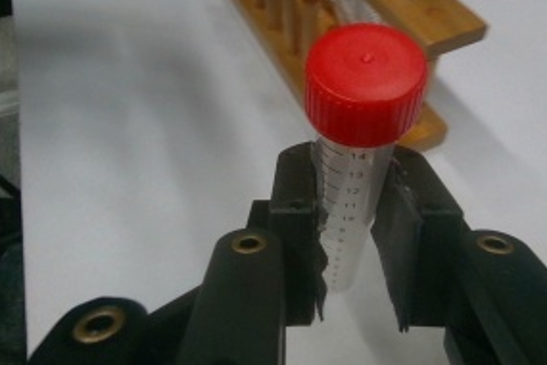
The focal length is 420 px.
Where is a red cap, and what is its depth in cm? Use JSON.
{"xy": [365, 75], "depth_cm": 5.6}
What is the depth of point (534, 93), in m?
0.287
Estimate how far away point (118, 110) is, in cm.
27.7
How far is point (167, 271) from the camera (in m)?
0.209
